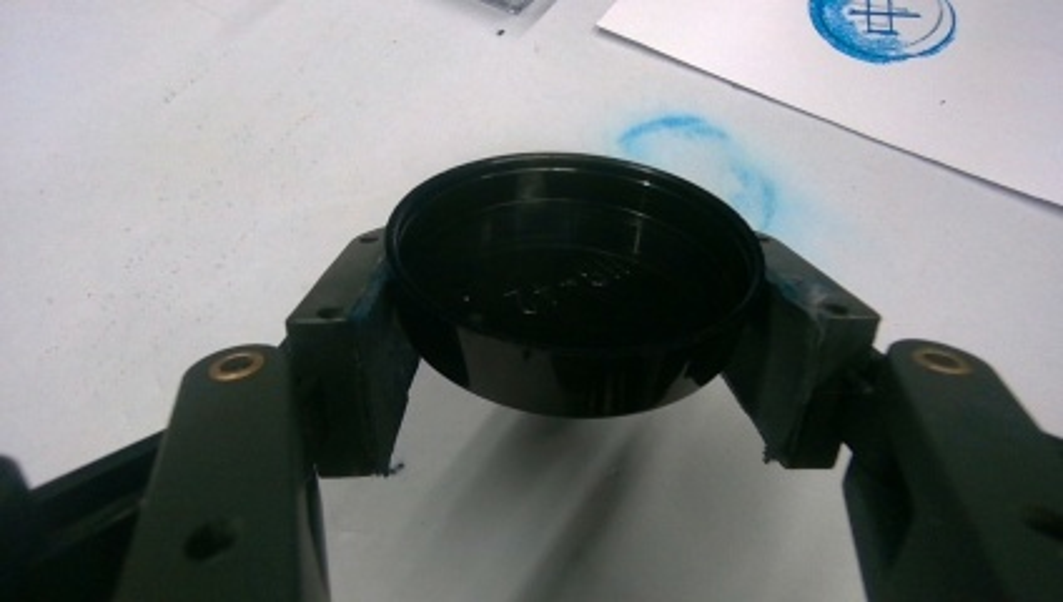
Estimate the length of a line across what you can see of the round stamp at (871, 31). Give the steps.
Physical size ≈ 4.0 cm
Edges: (818, 31), (953, 31)
Size in the image = 953 - 818 = 135 px
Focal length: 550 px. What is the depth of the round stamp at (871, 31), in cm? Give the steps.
Depth = focal length × physical size / size in the image = 550 × 4.0 / 135 = 16.3 cm
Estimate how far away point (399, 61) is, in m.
0.179
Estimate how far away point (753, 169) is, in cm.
15.0
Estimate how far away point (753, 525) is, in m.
0.113
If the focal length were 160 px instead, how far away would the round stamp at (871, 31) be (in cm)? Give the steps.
Depth = focal length × physical size / size in the image = 160 × 4.0 / 135 = 4.7 cm
